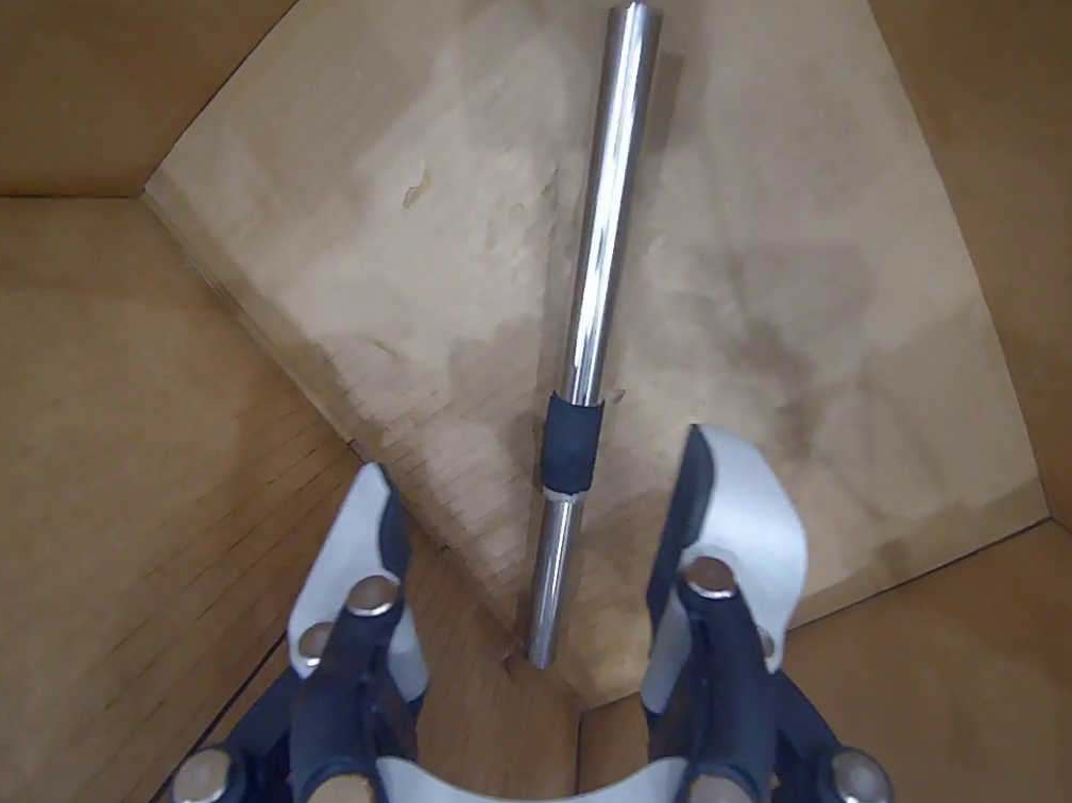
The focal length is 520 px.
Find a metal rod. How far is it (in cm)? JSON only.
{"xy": [607, 252], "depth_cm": 14.5}
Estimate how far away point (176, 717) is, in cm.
11.3
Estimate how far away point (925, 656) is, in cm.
18.4
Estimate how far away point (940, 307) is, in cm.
16.5
